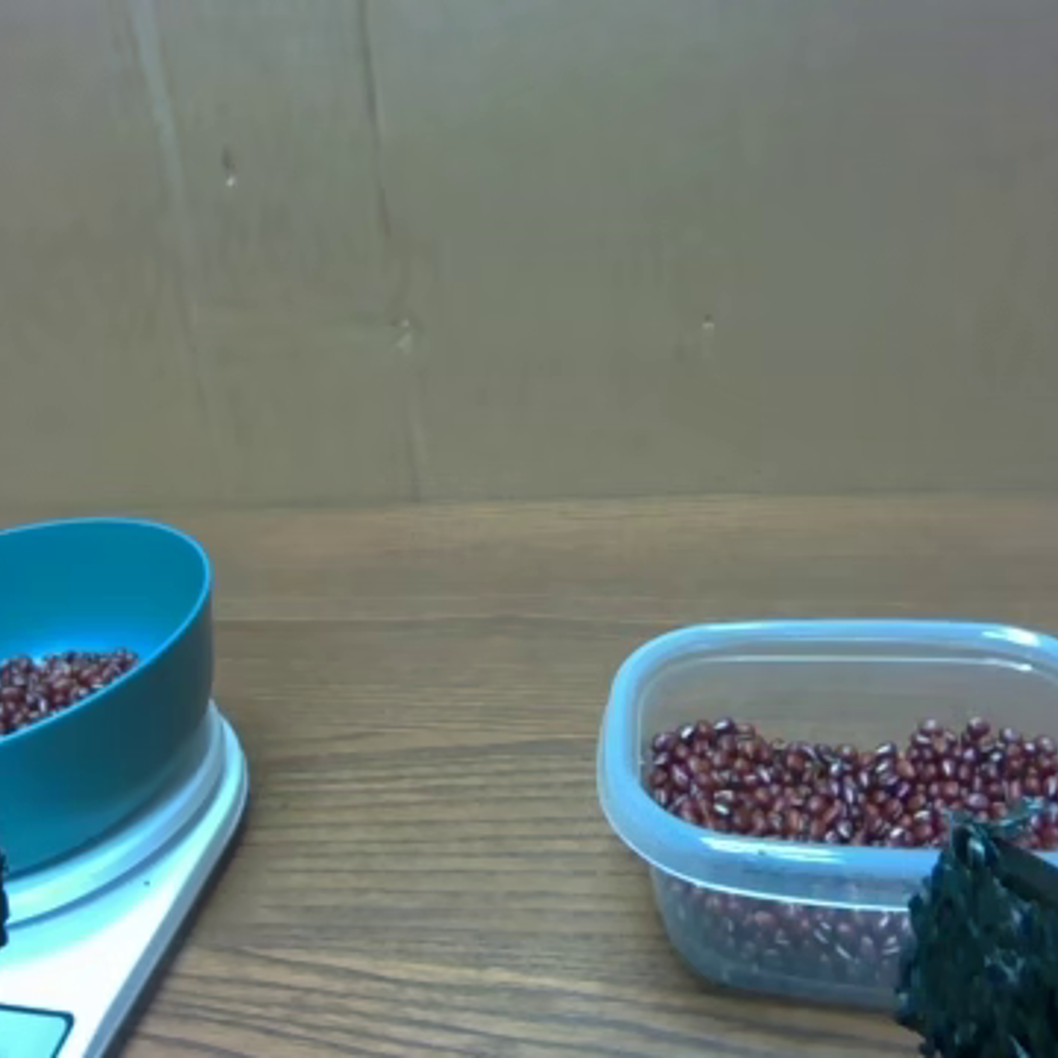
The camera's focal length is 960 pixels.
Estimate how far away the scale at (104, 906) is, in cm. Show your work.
Physical span ~ 4.5 cm
Opposite edges: (62, 862), (181, 933)
Span in pixels = sqrt((181 - 62)**2 + (933 - 862)**2) = 139 px
Distance from the camera = focal length * physical span / span in pixels = 960 * 4.5 / 139 = 31.1 cm
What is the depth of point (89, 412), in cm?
67.6
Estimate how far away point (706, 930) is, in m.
0.270
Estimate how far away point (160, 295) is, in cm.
63.1
